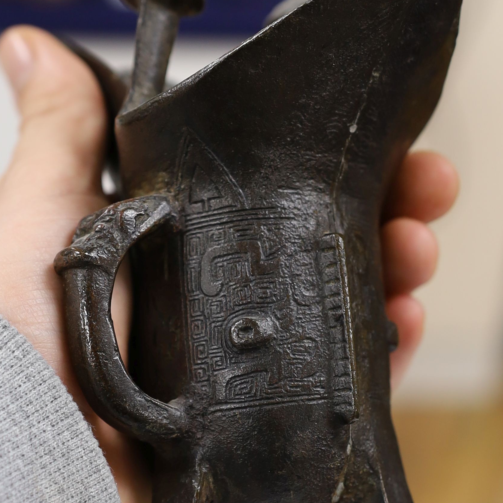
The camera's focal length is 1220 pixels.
**Question:** How far away does the bronze tripod vessel at (272, 339) sit from the point where this was shot? A rough figure will do. Answer in a sentence.
**Answer:** I'd say 26 centimeters.

**Question:** I'm checking: the vessel handle at (97, 318) further than 13 centimeters from the camera?
**Answer:** yes

**Question:** Work out how far pixel (317, 292) is from the camera's viewpoint. A rough figure will do. Tell me briefly.
**Answer:** Close to 26 centimeters.

**Question:** how far apart the bronze tripod vessel at (272, 339) and the vessel handle at (97, 318)
A rough figure will do. Tell me briefly.
**Answer:** 4 centimeters or so.

**Question:** Find out if pixel (375, 126) is farther than 40 centimeters from the camera
**Answer:** no

**Question:** Estimate how far from the lens pixel (279, 389) is. A rough figure will do. Tell me briefly.
**Answer:** Looks like 26 centimeters.

**Question:** How far from pixel (279, 389) is pixel (317, 292)? A rough figure will do. Tell me briefly.
**Answer:** 2 centimeters or so.

